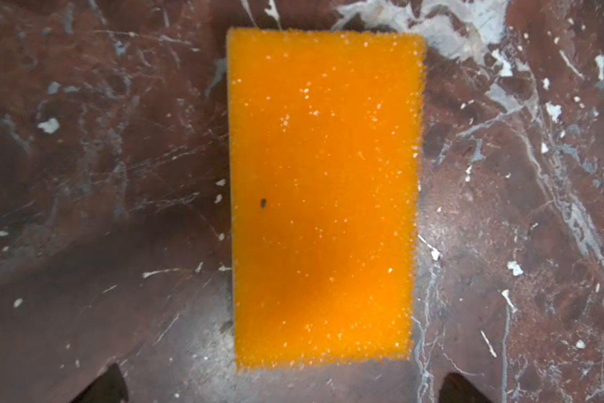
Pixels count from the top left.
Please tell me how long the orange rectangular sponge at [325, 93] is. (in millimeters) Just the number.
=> 111
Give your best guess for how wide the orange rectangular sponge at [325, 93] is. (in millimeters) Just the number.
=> 68
